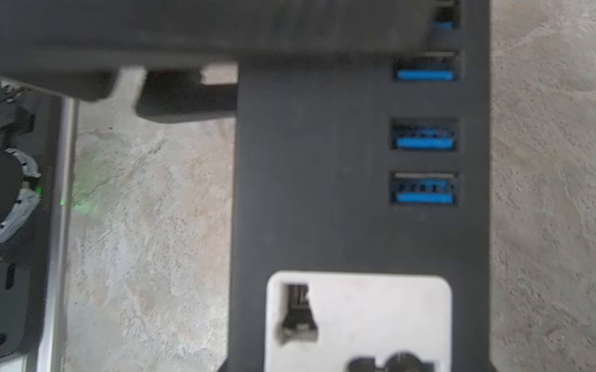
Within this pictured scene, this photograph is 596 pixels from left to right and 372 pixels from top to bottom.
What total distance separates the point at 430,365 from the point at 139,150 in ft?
0.94

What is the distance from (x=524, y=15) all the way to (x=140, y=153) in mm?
288

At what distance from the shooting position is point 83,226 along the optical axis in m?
0.31

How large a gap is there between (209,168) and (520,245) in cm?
20.1

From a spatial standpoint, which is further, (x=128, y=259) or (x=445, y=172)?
(x=128, y=259)

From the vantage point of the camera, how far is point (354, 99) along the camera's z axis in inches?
2.68

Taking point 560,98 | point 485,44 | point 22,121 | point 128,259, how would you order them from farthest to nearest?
1. point 22,121
2. point 128,259
3. point 560,98
4. point 485,44

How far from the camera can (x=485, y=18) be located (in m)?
0.06

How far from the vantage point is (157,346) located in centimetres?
25.5

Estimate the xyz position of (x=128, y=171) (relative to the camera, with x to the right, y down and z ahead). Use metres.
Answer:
(-0.120, -0.012, 0.311)

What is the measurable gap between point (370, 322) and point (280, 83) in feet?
0.13

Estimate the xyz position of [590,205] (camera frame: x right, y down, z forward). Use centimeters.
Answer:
(15.5, 1.0, 19.6)

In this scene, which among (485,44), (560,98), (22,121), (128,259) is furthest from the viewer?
(22,121)

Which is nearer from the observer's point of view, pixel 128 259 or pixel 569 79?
pixel 569 79

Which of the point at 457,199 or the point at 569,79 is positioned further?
the point at 569,79

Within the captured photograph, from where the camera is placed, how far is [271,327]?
7.2 cm

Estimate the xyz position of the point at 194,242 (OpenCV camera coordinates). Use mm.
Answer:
(-63, 32, 271)

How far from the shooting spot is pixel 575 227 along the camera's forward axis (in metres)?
0.20

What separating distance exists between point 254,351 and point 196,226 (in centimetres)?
21.0

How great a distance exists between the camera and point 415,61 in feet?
0.22

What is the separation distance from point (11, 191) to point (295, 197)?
0.29 m

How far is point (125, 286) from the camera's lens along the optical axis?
277mm

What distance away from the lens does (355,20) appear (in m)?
0.07
